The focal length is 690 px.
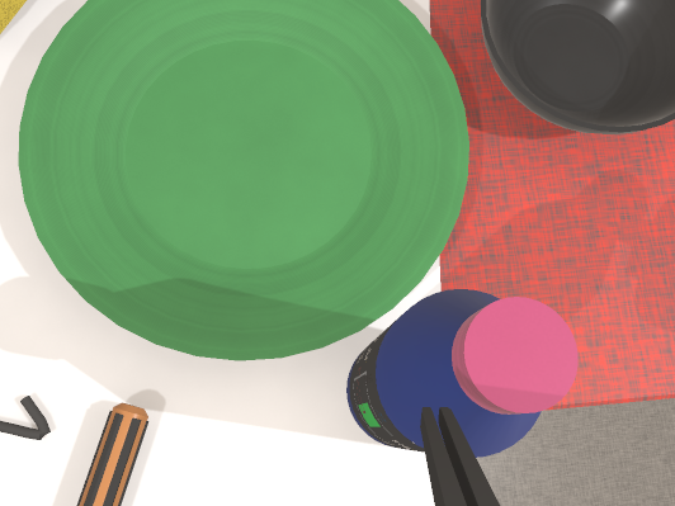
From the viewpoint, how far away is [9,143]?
1.201 ft

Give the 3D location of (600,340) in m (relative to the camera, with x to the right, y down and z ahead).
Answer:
(0.138, 0.046, 0.367)

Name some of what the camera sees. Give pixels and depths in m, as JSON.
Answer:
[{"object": "plate", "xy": [244, 152], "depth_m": 0.372}, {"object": "bowl", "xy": [603, 36], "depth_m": 0.408}, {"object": "bottle", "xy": [485, 359], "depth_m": 0.179}, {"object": "screwdriver", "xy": [107, 482], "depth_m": 0.312}]

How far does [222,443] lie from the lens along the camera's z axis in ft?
1.108

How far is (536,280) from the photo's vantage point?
37.2 cm

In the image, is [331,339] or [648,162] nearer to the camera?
[331,339]

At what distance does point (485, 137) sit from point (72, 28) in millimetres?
230

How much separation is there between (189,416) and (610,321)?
224 mm

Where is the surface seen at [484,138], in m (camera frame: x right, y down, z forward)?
(0.082, -0.064, 0.390)

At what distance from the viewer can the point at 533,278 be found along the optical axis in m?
0.373

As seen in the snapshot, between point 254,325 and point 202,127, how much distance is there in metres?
0.114

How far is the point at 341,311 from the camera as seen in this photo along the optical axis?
34.0 centimetres

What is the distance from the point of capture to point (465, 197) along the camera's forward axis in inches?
14.99

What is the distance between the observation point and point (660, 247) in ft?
1.257

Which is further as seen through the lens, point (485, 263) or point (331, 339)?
point (485, 263)

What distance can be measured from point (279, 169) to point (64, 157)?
11.1cm

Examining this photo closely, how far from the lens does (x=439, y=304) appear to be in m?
0.225
